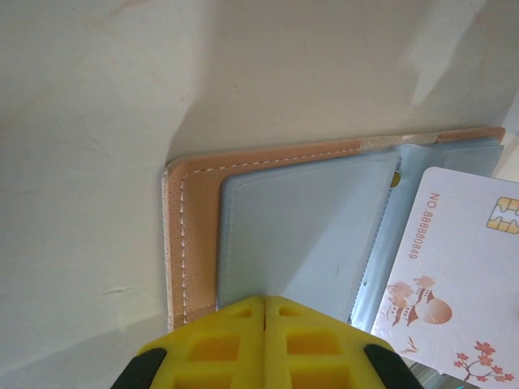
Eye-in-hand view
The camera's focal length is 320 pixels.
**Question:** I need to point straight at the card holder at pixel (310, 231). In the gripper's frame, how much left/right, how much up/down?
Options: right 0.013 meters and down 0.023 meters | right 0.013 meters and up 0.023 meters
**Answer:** right 0.013 meters and up 0.023 meters

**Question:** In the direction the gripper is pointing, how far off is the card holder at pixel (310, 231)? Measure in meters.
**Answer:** 0.008 meters

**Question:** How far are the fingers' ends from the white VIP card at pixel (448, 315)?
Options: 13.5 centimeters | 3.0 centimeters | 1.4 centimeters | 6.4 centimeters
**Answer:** 6.4 centimeters

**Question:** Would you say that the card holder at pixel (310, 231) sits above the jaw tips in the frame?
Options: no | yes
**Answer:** yes

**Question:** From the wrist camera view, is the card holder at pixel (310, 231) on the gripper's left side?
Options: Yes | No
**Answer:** No

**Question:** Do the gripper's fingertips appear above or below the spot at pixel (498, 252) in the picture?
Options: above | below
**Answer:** below

